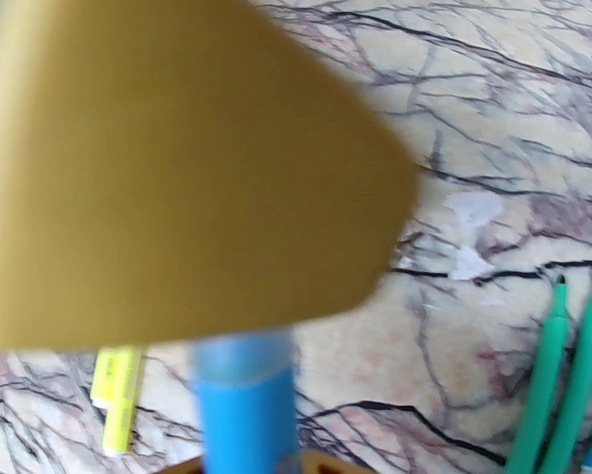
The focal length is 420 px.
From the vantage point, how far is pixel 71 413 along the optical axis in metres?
0.244

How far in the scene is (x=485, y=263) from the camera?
21.8 cm

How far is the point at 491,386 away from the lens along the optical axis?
0.620 ft

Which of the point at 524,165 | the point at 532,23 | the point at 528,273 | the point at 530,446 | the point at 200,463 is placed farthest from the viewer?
the point at 532,23

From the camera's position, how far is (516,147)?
0.241 metres

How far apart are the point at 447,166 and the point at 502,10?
0.608 feet

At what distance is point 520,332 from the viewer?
19.6 centimetres

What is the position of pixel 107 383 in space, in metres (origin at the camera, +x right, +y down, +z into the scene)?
(-0.117, 0.093, 0.233)

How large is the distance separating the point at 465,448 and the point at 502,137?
19.0 centimetres

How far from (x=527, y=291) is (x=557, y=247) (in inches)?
1.33

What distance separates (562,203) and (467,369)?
117 mm

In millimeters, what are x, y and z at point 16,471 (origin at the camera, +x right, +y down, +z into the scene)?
(-216, 190, 233)

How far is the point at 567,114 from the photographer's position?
0.239m

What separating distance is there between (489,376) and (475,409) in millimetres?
19

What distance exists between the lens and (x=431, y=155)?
0.256m

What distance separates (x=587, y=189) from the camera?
8.43 inches

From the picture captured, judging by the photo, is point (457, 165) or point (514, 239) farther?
point (457, 165)

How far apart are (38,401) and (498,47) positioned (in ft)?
1.483

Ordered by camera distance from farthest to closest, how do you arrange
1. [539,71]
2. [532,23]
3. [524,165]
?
[532,23], [539,71], [524,165]

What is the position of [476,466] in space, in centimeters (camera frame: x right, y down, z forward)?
(9.3, 11.6, 17.3)

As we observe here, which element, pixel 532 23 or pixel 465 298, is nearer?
pixel 465 298

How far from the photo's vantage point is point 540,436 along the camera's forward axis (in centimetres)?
15.8
